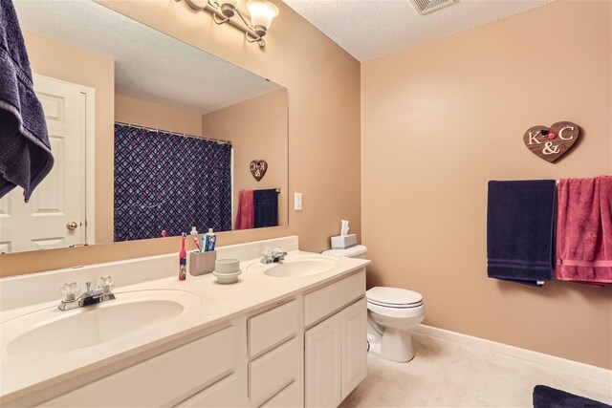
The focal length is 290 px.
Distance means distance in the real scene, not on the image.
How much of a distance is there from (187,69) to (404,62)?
6.34 feet

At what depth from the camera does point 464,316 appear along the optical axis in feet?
7.58

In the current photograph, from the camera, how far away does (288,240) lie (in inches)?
75.6

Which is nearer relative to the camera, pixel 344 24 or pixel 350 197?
pixel 344 24

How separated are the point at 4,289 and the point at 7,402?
53cm

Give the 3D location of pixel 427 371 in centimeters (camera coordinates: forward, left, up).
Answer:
(197, -83, -114)

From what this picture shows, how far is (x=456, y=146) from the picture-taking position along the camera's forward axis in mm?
2328

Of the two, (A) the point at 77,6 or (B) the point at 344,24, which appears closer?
(A) the point at 77,6

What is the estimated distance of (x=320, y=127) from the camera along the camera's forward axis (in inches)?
88.3

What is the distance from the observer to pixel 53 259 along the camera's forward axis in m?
1.02

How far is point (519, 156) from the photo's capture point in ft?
6.83

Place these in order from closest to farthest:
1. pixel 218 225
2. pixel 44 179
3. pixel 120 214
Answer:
pixel 44 179, pixel 120 214, pixel 218 225

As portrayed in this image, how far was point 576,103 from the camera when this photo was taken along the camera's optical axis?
1.89 meters

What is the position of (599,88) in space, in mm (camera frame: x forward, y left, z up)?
(1827, -1851, 731)

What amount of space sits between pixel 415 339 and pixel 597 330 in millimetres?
1157

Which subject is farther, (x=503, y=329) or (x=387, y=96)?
(x=387, y=96)

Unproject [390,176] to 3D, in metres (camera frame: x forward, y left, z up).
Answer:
(2.64, -0.77, 0.25)

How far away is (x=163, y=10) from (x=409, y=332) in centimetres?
248

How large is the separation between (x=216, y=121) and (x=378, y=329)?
6.13 feet

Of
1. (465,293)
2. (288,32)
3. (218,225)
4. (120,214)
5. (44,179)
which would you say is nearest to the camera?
(44,179)

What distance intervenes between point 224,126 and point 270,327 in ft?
3.44

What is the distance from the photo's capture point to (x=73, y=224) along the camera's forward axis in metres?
1.06

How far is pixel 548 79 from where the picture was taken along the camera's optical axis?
198 centimetres
